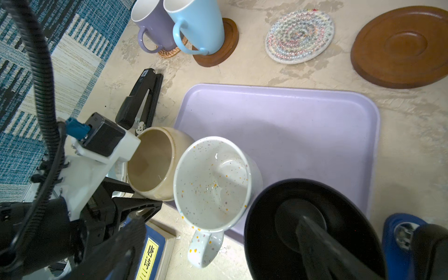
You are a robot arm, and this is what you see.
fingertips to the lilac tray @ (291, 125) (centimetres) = 19
